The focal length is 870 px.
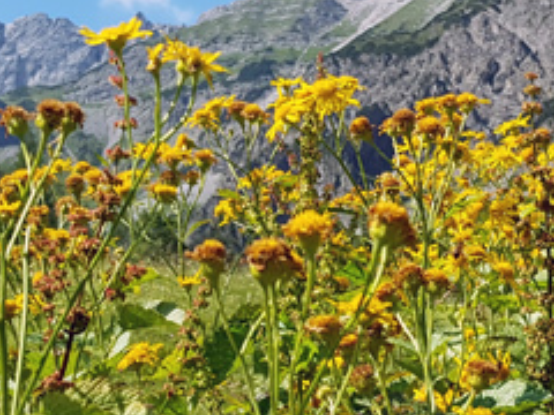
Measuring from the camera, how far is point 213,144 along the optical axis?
165 inches

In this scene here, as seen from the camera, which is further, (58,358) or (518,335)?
(518,335)

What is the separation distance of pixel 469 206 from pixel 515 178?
0.66 meters

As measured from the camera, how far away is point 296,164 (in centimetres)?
378

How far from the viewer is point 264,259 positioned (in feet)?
5.15

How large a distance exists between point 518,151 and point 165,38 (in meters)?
2.18

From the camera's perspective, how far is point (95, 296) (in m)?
2.34

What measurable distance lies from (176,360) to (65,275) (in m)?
0.43

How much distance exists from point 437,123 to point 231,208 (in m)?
1.25

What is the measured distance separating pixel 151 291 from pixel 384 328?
710 cm

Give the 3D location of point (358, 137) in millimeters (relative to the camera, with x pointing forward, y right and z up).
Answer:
(2990, 286, 248)

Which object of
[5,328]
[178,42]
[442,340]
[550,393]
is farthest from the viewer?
[442,340]

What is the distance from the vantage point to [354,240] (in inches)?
128

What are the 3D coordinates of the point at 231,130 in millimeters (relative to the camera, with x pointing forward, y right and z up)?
(3913, -199, 355)

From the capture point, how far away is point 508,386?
253 cm

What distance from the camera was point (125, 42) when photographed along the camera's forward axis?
2.26 metres

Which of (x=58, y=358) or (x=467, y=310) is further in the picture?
(x=467, y=310)

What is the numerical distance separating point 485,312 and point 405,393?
114cm

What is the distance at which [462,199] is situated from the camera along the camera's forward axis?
3.30 m

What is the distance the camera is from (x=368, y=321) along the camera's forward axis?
2013 mm

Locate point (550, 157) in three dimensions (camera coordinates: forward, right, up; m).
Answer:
(4.16, 1.32, 0.25)

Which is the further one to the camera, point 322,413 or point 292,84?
point 292,84

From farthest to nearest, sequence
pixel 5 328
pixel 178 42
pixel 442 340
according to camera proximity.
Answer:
pixel 442 340 > pixel 178 42 > pixel 5 328
